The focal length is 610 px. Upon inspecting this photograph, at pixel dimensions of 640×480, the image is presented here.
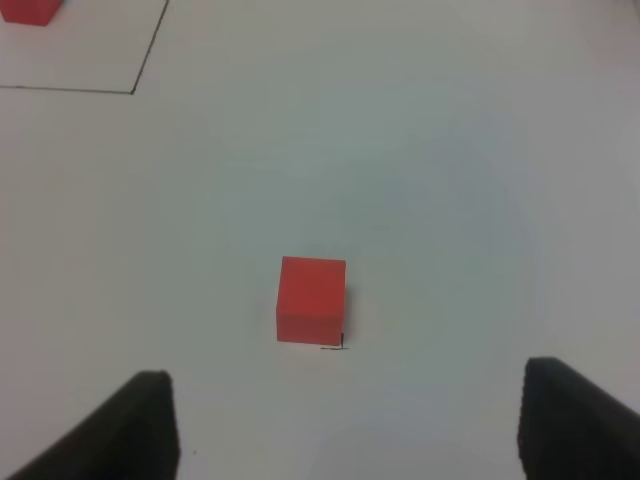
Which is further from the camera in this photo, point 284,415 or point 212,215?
point 212,215

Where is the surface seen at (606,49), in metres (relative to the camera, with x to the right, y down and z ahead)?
(0.275, -0.185, 0.595)

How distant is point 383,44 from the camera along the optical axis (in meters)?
0.577

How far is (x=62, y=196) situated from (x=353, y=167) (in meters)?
0.218

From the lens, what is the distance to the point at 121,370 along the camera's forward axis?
1.211 feet

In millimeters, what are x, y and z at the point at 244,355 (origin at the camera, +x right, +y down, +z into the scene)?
(-48, 72, 380)

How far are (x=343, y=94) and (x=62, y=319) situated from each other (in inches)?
11.52

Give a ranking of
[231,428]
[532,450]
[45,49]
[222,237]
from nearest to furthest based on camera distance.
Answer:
[532,450]
[231,428]
[222,237]
[45,49]

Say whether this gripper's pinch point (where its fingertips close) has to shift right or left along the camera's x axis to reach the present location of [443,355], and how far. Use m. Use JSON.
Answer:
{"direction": "right", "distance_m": 0.075}

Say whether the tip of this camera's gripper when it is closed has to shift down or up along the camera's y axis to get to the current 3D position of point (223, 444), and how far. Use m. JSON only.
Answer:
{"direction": "down", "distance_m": 0.085}

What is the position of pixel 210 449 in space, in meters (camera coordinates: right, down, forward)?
(-0.063, 0.117, 0.344)

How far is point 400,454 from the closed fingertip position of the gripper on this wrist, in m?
0.250

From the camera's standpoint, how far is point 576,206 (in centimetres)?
47.1

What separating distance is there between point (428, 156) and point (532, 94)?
13.0 cm

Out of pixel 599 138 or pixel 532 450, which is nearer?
pixel 532 450

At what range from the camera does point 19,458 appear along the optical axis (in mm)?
334

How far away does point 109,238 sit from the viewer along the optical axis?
0.428 m

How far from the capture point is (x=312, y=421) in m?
0.357

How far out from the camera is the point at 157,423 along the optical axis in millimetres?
107

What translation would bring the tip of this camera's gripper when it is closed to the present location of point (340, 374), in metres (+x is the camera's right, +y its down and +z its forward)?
(0.009, 0.053, 0.256)

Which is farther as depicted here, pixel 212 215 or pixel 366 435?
pixel 212 215

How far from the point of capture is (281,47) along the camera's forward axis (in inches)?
22.25

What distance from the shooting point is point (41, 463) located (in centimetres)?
8.5

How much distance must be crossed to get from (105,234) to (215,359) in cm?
12.7

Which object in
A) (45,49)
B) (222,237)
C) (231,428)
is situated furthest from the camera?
(45,49)

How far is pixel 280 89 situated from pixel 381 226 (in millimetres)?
167

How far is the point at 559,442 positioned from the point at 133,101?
0.479m
